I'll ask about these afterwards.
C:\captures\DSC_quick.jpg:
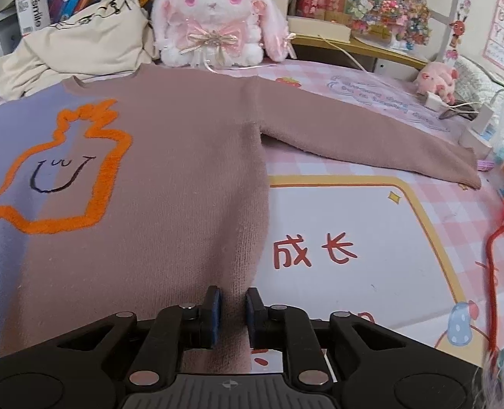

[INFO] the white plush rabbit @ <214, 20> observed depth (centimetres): 35.0
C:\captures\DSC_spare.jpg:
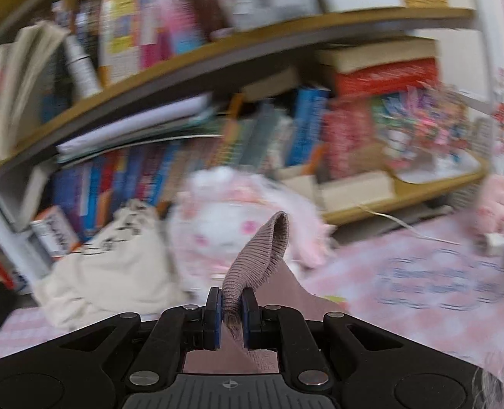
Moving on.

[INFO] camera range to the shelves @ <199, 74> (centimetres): 42.8
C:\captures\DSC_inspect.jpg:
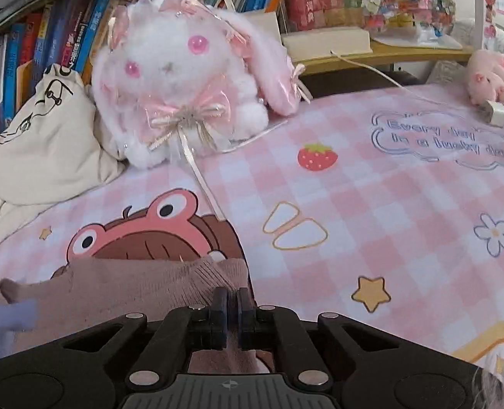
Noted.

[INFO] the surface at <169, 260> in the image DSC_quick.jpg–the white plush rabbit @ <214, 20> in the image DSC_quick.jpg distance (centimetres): 34.9
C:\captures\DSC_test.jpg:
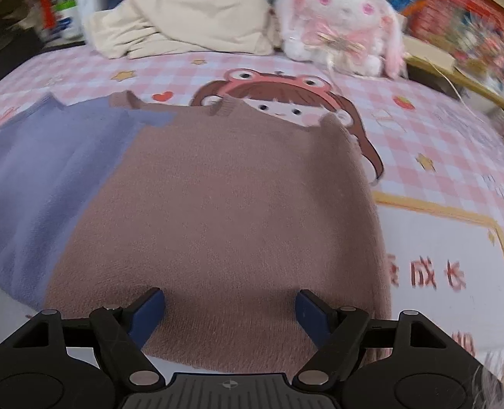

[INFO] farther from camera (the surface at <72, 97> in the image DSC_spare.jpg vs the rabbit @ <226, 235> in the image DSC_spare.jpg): surface at <72, 97> in the image DSC_spare.jpg
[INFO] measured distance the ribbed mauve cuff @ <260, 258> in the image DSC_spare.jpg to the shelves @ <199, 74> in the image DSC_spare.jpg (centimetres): 37.8
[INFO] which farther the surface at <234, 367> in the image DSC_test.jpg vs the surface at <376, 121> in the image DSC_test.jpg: surface at <376, 121> in the image DSC_test.jpg
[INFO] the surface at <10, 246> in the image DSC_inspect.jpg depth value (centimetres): 26.9
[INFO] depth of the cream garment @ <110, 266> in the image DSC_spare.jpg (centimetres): 44.4
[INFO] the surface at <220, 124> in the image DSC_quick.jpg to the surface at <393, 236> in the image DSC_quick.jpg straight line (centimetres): 19.4
